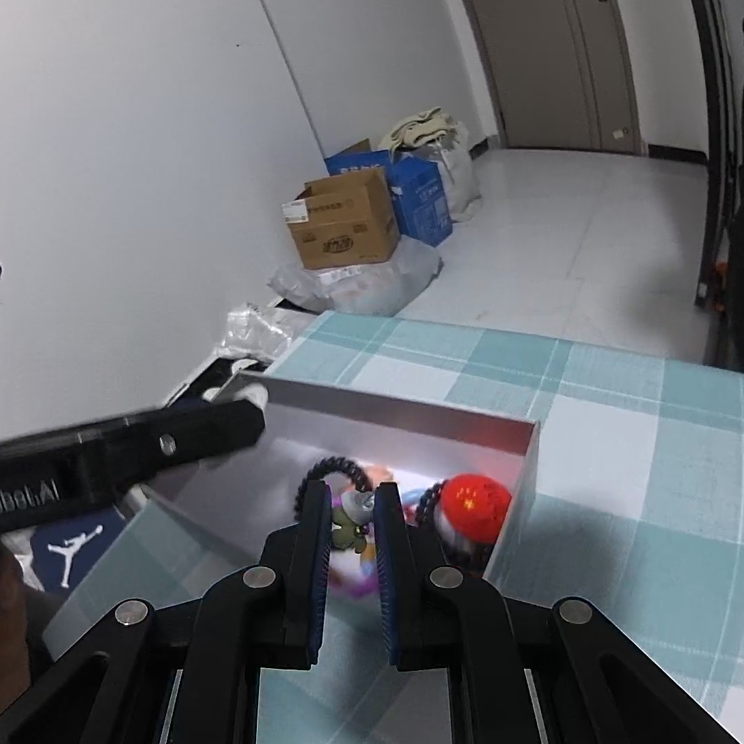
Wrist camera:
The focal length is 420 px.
### Which is nearer to us in this shot, the plastic bag at (381, 287) or the red ornament at (472, 501)?
The red ornament

### How far is the box at (343, 217) from me, looking through this camera (cm)?
104.8 centimetres

### Do you know how wide the box at (343, 217) is (cm)?
28.8 centimetres

